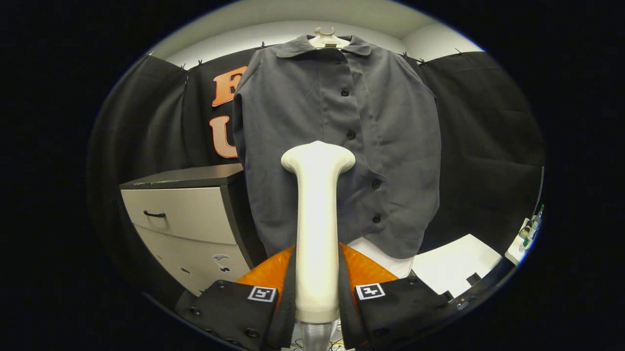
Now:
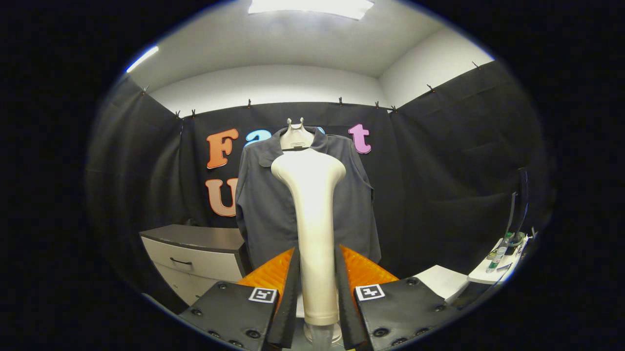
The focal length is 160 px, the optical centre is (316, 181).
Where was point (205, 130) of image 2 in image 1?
[213, 74]
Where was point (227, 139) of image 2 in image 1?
[237, 76]
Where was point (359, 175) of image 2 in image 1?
[418, 80]
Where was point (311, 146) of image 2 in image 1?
[349, 45]
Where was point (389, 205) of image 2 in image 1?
hidden
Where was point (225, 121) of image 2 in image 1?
[236, 61]
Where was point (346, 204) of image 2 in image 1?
[405, 111]
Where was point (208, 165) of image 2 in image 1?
[213, 104]
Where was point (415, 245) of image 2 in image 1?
[445, 207]
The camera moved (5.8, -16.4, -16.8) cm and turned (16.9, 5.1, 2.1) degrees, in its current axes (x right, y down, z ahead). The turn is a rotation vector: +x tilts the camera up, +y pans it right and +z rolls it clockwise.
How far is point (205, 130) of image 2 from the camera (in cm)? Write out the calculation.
Match in image 1: (213, 74)
Lens distortion: too large to triangulate
Depth ≈ 102.1 cm
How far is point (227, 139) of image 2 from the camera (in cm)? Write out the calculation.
Match in image 1: (237, 76)
Lens distortion: too large to triangulate
Depth ≈ 104.1 cm
